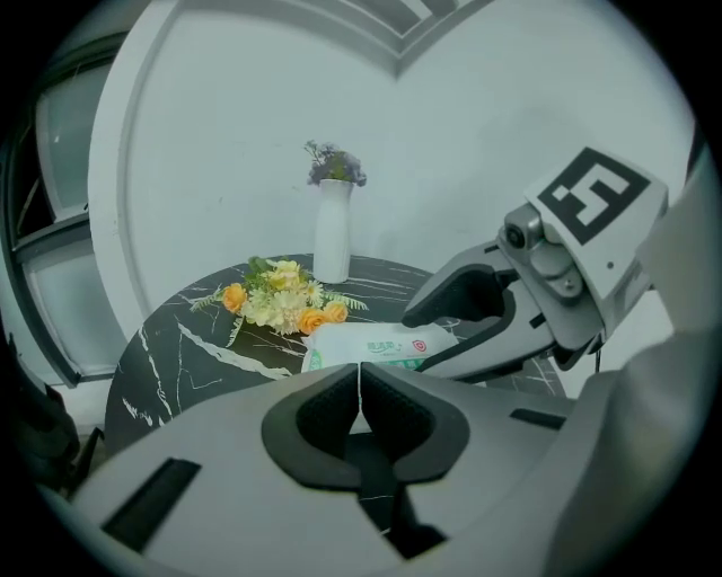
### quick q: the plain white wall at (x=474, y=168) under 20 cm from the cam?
No

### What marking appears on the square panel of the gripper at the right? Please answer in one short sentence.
It bears a black-and-white square fiducial marker.

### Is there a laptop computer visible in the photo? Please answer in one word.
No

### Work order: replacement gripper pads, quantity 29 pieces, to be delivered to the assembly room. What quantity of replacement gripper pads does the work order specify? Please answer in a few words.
29 pieces

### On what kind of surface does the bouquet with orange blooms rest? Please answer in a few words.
A dark, round table

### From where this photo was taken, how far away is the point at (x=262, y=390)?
6.7 cm

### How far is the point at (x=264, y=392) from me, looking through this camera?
6.5 cm

